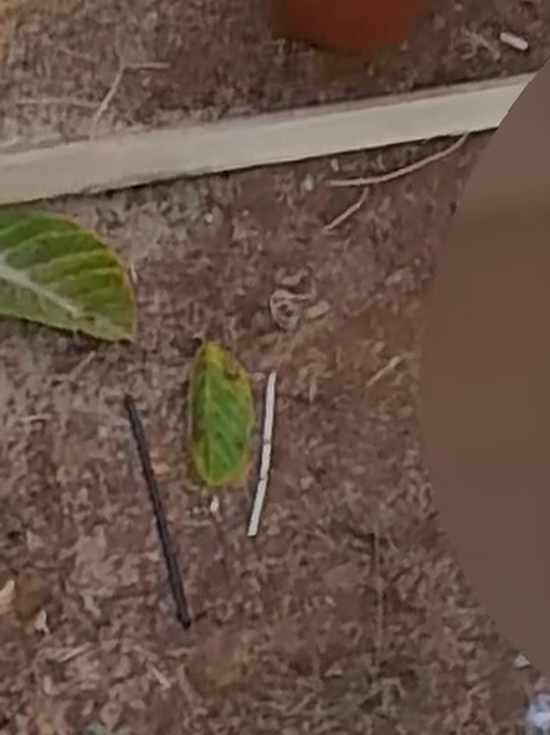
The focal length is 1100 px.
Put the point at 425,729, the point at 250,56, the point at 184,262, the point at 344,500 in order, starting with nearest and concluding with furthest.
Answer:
the point at 425,729 → the point at 344,500 → the point at 184,262 → the point at 250,56

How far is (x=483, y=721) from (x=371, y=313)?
0.33 metres

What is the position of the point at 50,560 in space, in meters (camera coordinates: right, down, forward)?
(-0.166, 0.144, 0.839)

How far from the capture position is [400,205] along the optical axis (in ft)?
3.14

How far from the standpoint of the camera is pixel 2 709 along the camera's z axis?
2.591ft

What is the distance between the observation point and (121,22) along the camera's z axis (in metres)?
1.07

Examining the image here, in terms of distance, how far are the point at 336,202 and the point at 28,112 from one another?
301mm

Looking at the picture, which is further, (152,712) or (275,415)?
(275,415)

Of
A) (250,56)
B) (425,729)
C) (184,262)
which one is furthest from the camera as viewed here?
(250,56)

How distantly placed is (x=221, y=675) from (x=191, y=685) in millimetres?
22

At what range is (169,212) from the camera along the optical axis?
38.03 inches

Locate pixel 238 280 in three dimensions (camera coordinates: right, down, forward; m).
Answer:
(-0.030, -0.074, 0.931)

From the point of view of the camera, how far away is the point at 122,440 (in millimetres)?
878

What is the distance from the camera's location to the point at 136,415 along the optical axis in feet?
2.93

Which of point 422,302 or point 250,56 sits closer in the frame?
point 422,302

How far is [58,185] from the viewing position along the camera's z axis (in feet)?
3.19

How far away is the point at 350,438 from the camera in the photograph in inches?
34.11

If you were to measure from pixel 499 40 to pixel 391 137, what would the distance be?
0.616ft

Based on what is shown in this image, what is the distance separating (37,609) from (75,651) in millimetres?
44

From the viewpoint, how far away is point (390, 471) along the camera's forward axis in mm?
851

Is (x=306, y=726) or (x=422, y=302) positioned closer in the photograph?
(x=306, y=726)

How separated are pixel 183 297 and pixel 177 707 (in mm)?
332

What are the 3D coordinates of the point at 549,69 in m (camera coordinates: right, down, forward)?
(0.223, -0.242, 0.872)
